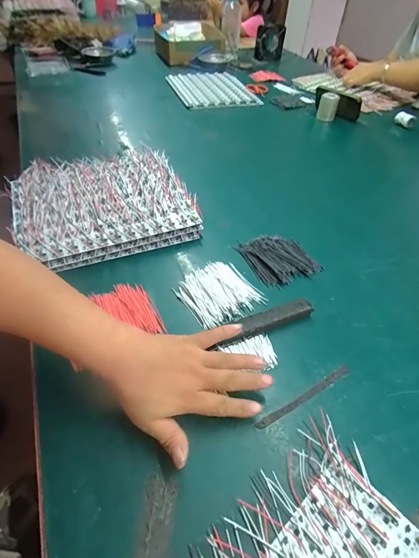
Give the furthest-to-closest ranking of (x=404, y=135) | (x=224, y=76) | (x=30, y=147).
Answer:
(x=224, y=76), (x=404, y=135), (x=30, y=147)

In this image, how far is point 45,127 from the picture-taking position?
89.6 centimetres

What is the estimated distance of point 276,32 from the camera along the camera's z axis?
146.2 centimetres

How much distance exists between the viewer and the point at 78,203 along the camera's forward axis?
559 mm

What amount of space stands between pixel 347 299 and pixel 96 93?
107.1 centimetres

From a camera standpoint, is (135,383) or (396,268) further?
(396,268)

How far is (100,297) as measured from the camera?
447mm

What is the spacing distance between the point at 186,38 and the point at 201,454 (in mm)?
1575

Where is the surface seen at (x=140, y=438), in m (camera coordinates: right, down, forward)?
(-0.072, 0.165, 0.333)

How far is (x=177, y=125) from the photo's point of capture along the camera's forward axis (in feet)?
3.045

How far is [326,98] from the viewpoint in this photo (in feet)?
3.117

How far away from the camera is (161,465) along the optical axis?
318mm

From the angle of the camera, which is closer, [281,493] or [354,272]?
[281,493]

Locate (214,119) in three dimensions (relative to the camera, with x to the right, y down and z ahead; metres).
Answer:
(0.014, -0.477, 0.962)

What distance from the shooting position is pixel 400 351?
16.78 inches

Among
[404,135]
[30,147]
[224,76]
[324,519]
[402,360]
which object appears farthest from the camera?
[224,76]

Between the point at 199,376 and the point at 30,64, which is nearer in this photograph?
the point at 199,376

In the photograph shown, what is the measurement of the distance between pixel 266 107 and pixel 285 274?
78.5cm

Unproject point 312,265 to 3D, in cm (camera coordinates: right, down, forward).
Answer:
(16.9, -2.3, 52.8)

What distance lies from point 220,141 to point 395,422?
0.743 metres

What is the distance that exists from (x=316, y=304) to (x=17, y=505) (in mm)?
473

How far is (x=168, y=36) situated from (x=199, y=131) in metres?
0.829

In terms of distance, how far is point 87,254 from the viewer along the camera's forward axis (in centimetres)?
50.3
